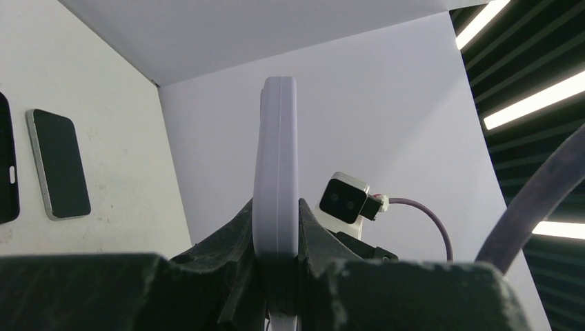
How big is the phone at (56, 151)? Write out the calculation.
Actual span ~ 14.9 cm
Opposite edges: (48, 112), (70, 218)
Apparent span = sqrt((70 - 48)**2 + (218 - 112)**2) = 108 px
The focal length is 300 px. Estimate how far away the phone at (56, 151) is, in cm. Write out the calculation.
Distance = focal length * actual span / apparent span = 300 * 14.9 / 108 = 41.4 cm
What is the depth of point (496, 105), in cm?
237.7
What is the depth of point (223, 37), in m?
0.779
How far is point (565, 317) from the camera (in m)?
2.498
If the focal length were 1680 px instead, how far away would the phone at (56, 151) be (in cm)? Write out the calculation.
Distance = focal length * actual span / apparent span = 1680 * 14.9 / 108 = 231.8 cm
